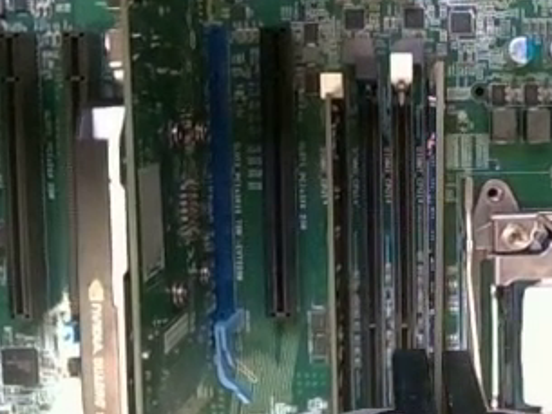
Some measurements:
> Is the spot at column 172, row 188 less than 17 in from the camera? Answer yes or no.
Yes.
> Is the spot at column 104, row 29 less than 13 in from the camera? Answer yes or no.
Yes.
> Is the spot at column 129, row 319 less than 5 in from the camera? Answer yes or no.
No.
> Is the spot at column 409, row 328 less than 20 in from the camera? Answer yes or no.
Yes.
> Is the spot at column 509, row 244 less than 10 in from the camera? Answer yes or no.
Yes.
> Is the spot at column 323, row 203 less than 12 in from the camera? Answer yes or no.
Yes.
